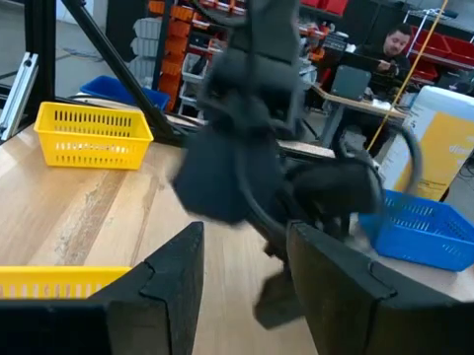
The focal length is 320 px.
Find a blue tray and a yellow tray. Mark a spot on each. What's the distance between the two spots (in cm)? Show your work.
Blue tray: at (428, 236), depth ≈ 40.5 cm
Yellow tray: at (92, 137), depth ≈ 42.7 cm
Difference across the image ≈ 45.7 cm
Depth difference = 42.7 − 40.5 = 2.2 cm
Distance = √(difference across the image² + depth difference²) = √(45.7² + 2.2²) = 45.8 cm
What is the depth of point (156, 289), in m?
0.061
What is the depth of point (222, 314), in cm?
29.0
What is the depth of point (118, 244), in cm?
33.6
